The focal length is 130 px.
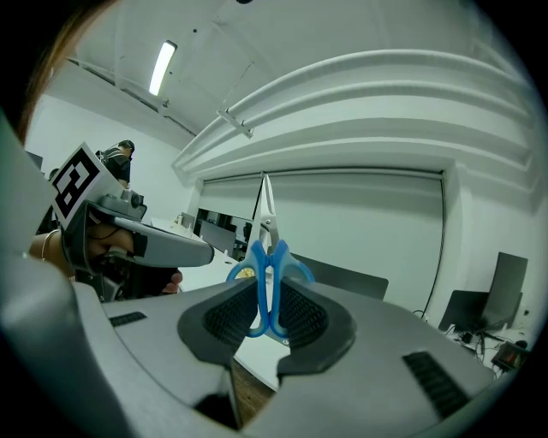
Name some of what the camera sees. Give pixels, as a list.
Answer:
- scissors (267,267)

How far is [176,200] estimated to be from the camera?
106.31 inches

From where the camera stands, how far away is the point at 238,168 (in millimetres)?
1670

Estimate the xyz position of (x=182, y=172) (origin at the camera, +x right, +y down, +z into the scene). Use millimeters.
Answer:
(-2284, -1117, 2787)

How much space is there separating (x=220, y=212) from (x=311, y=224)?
1504 mm

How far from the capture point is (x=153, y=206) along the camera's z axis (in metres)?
2.29

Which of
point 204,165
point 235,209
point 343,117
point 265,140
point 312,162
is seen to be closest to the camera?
point 343,117

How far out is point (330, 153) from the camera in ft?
3.01

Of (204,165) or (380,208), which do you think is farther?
(204,165)

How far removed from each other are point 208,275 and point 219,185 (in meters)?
1.86

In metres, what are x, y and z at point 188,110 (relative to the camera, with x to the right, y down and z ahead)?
(-1.987, -2.497, 2.205)

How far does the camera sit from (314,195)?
1.16 metres

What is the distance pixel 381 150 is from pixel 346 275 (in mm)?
871

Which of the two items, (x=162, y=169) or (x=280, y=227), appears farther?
(x=162, y=169)

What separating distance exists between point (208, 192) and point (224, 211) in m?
0.84

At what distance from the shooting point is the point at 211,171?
83.54 inches

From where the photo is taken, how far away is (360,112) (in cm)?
71.0

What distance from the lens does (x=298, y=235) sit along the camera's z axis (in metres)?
1.17
